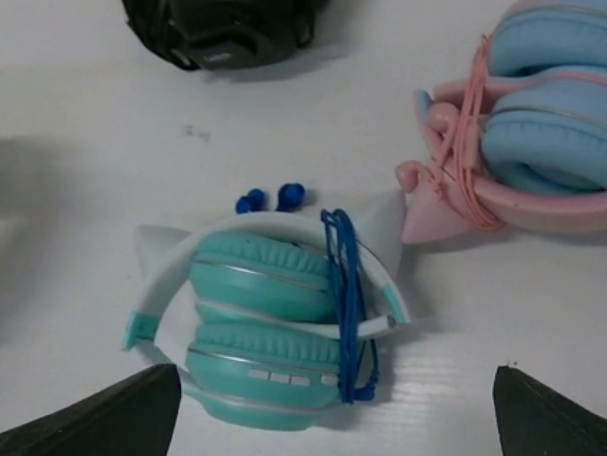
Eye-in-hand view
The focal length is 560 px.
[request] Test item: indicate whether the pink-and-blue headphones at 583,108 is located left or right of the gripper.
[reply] Right, I think.
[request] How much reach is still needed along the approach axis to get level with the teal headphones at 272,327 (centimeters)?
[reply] Roughly 9.0 cm.
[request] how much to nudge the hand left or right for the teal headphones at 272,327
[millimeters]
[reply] Just about 36 mm left.
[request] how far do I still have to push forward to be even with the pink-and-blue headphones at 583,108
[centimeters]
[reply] Estimated 14.5 cm.
